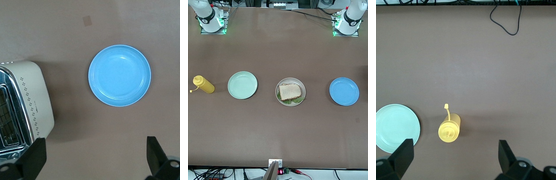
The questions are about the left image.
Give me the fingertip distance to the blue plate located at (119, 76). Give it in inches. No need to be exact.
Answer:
16 inches.
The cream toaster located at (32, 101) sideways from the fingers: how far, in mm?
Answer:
183 millimeters left.
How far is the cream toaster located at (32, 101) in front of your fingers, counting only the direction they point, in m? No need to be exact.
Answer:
0.26 meters.
